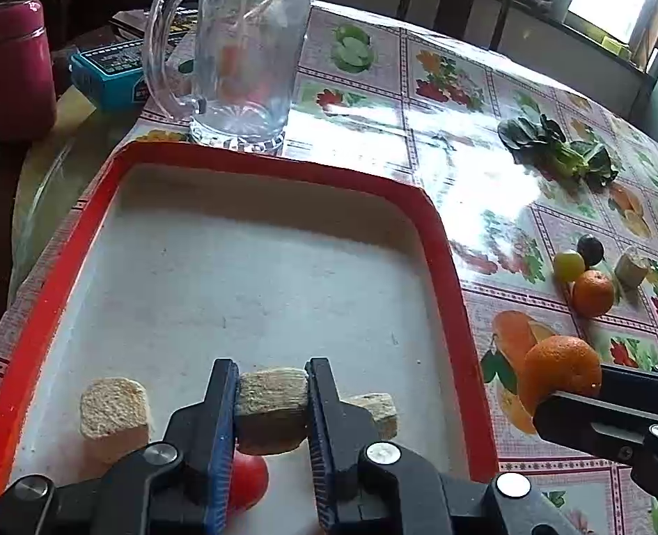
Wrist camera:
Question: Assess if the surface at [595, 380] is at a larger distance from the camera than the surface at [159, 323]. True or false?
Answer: false

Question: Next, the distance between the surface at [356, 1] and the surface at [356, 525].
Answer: approximately 64.8 inches

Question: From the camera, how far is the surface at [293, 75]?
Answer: approximately 11.9 inches

